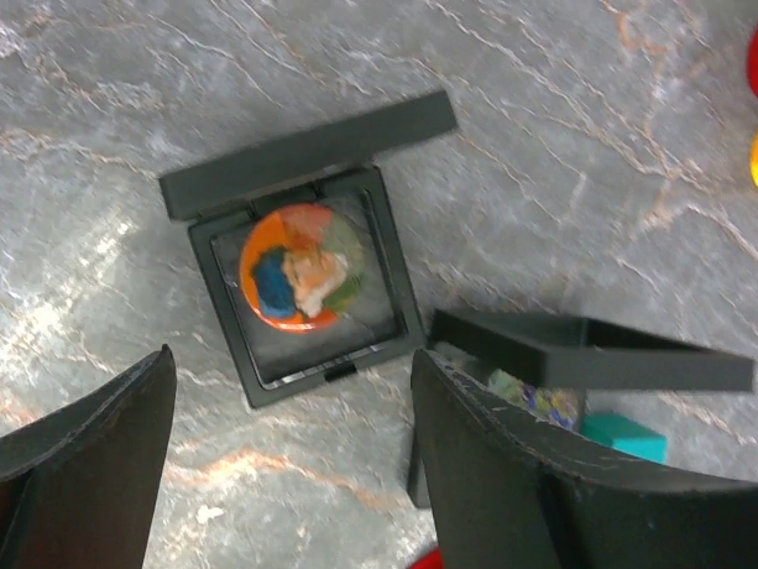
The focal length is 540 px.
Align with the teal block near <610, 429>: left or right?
Right.
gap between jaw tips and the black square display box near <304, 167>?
0.058 m.
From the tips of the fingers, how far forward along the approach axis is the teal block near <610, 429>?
0.014 m.
